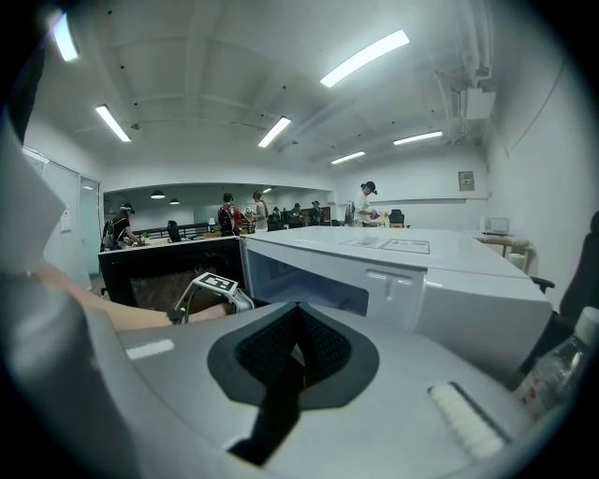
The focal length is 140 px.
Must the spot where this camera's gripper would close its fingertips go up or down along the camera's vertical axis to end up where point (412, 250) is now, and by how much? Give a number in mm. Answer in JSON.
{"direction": "up", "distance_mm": 39}

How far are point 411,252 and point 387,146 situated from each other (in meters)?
5.848

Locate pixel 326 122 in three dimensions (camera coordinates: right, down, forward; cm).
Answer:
(69.7, -314.0, 325.5)

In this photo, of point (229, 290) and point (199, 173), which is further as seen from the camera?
point (199, 173)

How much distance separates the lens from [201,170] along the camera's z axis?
3412 mm

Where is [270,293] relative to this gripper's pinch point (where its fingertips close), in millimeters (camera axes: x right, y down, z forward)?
(-80, 115, 286)

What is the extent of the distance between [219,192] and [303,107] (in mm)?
3620

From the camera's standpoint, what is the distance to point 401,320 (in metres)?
0.091

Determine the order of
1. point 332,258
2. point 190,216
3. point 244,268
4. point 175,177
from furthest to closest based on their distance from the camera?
point 190,216
point 175,177
point 244,268
point 332,258

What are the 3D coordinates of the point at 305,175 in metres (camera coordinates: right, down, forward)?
(0.184, -2.371, 5.287)

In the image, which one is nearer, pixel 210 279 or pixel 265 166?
pixel 210 279

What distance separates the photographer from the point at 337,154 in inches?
199.44

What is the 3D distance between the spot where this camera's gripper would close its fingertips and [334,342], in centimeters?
4.8

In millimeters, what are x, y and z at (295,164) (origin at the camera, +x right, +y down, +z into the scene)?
(-211, -2712, 5010)

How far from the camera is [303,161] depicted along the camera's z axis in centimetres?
513.8

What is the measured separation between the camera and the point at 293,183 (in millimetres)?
5086

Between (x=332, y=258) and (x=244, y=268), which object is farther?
(x=244, y=268)

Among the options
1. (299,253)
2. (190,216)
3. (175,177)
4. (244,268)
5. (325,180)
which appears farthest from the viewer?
(325,180)

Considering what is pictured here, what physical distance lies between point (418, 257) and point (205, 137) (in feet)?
16.973

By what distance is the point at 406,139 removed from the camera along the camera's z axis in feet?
9.706

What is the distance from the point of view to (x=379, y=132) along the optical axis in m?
3.400

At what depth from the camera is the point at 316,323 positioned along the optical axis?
0.081m

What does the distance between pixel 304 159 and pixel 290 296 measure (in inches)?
224.00

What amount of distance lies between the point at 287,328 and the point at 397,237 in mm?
187

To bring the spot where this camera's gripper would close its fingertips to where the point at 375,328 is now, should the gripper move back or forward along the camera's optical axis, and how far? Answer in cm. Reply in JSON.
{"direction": "back", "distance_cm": 4.1}

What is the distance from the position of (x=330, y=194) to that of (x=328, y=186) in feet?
1.225

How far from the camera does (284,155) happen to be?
473.4 cm
